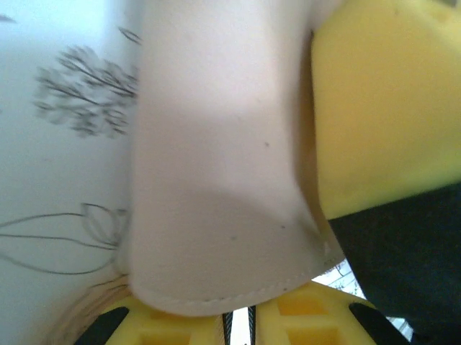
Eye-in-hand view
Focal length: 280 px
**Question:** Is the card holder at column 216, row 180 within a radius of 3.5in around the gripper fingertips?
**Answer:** Yes

